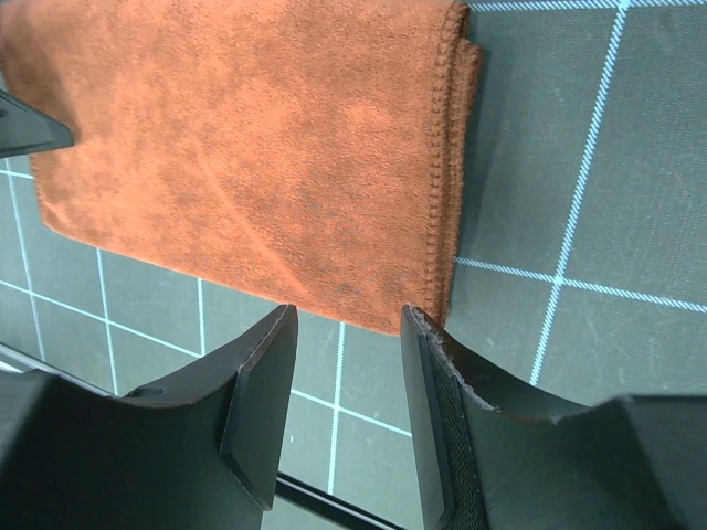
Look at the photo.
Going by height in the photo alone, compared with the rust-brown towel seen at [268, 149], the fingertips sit lower.
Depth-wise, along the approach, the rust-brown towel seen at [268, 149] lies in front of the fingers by 4 inches.
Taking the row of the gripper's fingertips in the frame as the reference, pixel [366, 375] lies below it.
